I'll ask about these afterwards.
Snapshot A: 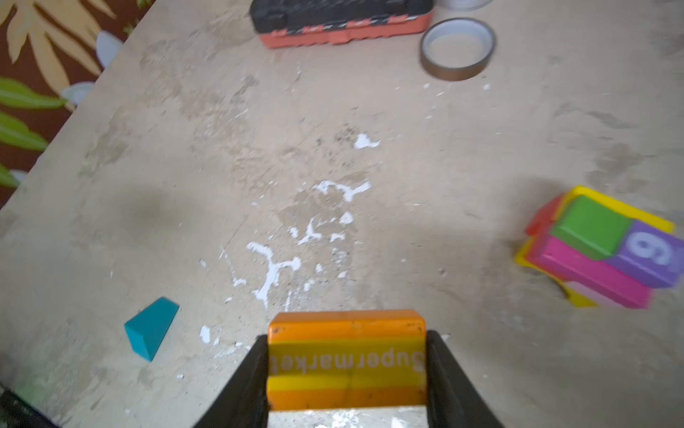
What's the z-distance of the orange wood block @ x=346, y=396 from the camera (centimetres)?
Approximately 7.2 cm
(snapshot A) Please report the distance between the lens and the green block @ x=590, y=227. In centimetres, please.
Approximately 15.9 cm
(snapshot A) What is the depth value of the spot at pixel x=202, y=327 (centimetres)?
Approximately 26.2 cm
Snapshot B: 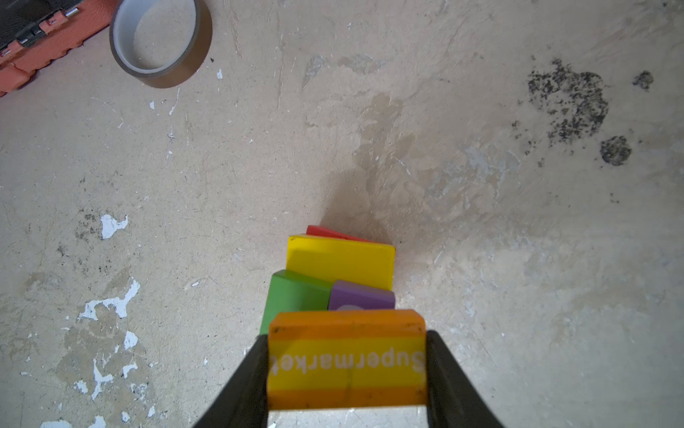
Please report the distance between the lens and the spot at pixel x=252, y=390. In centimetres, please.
Approximately 7.2 cm
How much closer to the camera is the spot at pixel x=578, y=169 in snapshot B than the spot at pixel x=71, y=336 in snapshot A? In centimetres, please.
12.4 cm
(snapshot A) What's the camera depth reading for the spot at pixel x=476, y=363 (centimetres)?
Approximately 20.6 cm
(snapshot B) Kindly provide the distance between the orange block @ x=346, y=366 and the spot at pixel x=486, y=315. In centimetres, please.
Approximately 14.0 cm
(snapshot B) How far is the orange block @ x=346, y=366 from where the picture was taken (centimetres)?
Approximately 7.4 cm
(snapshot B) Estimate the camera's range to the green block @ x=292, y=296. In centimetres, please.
Approximately 11.6 cm
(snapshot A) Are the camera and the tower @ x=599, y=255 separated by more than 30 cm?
No
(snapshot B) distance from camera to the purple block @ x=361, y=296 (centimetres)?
Approximately 11.0 cm
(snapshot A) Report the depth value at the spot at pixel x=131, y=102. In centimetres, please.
Approximately 42.8 cm
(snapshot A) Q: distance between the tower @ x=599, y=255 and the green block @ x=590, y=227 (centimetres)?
Approximately 1.7 cm
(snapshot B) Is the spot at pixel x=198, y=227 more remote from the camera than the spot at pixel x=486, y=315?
Yes
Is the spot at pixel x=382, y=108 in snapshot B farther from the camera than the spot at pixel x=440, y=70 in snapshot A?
No
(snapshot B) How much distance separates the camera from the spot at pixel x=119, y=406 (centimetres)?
Approximately 20.9 cm
